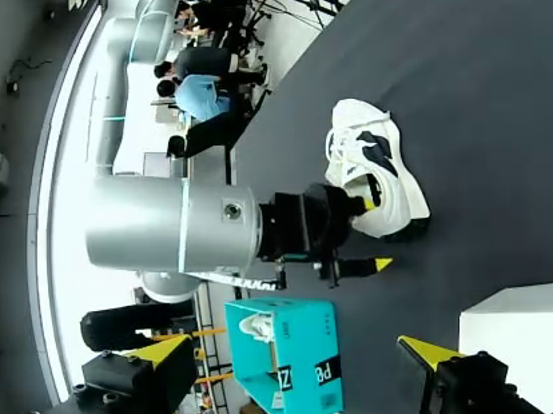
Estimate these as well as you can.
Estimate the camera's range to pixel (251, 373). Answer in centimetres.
85.4 centimetres or so.

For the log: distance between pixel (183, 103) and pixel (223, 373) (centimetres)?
Straight line: 319.9 centimetres.

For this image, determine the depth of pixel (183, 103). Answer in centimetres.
Estimated at 257.4 centimetres.

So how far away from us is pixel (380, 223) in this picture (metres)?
Depth: 0.389 metres.

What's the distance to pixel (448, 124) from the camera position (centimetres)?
Maybe 35.5 centimetres.

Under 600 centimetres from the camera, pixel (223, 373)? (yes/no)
yes

